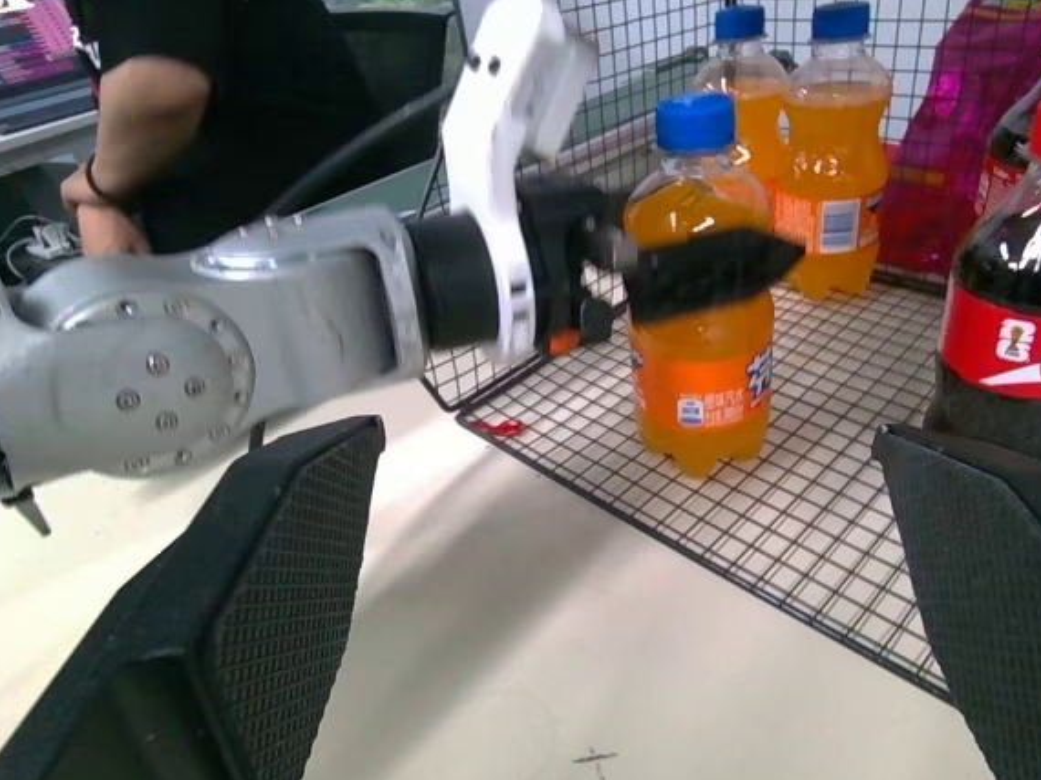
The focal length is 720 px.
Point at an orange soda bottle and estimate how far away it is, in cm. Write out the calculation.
Location: (831, 183)
Opposite edges: (789, 146), (884, 154)
Apparent span = √((884 − 789)² + (154 − 146)²) = 95 px
Physical span ≈ 5.3 cm
Distance = focal length × physical span / apparent span = 720 × 5.3 / 95 = 40.2 cm
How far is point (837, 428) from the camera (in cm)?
35.4
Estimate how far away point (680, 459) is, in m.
0.34
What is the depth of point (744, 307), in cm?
28.5
